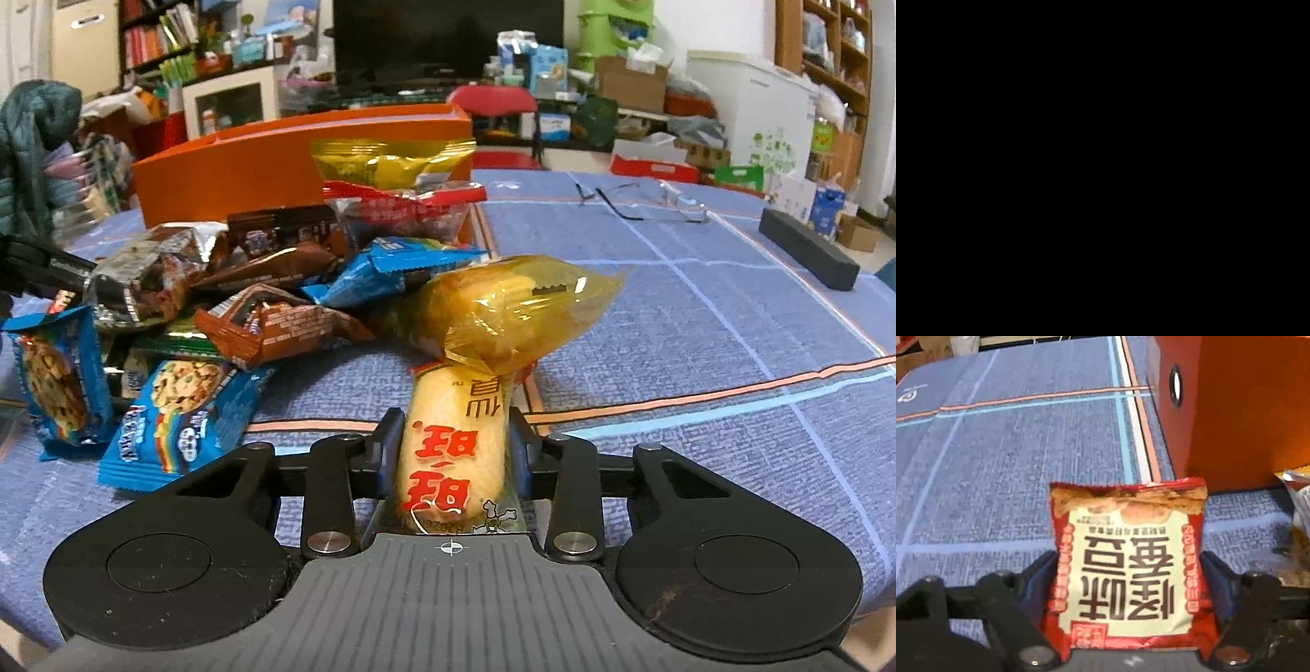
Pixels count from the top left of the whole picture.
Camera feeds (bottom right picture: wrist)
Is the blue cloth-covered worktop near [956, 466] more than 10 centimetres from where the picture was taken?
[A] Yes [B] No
[A] Yes
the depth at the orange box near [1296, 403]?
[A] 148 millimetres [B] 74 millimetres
[A] 148 millimetres
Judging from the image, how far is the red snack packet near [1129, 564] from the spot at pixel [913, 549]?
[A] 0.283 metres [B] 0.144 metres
[B] 0.144 metres
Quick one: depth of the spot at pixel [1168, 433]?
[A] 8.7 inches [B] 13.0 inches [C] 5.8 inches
[A] 8.7 inches
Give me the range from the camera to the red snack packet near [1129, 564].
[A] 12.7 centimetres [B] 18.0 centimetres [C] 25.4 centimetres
[A] 12.7 centimetres
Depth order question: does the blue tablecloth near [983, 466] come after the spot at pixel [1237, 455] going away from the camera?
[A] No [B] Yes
[B] Yes
